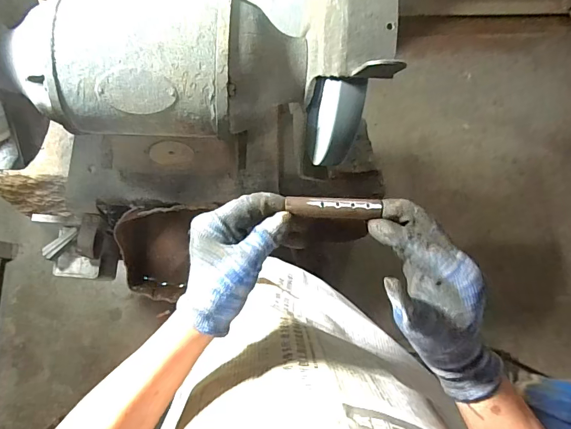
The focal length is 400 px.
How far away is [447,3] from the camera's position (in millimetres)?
1547

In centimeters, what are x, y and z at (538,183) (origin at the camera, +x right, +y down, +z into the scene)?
(85.0, -11.2, 150.4)

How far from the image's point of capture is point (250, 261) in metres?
0.319

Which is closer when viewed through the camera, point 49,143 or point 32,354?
point 49,143

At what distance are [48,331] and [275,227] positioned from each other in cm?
129.0

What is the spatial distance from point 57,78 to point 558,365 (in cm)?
162.7

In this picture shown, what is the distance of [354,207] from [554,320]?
141.8 cm

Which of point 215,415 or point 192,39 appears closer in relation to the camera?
point 215,415

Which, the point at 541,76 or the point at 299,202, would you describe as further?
the point at 541,76

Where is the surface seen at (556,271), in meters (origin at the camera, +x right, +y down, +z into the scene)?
(0.866, 0.178, 1.457)

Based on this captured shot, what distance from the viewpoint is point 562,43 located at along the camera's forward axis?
1.588m

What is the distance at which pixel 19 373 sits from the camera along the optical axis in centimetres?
124.0

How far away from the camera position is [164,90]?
1.246 feet

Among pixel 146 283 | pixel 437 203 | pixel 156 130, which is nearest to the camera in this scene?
pixel 156 130

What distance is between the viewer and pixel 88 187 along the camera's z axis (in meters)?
0.598

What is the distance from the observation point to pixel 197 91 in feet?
1.261

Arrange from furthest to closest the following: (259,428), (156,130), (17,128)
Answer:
1. (17,128)
2. (156,130)
3. (259,428)

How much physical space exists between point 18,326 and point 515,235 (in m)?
1.689

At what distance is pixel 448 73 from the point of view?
5.219 ft

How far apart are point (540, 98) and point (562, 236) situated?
18.91 inches

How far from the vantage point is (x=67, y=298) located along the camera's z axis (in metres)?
1.296

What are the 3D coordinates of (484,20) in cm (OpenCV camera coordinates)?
(74.2, -74.0, 159.1)

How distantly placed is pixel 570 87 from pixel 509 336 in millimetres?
913
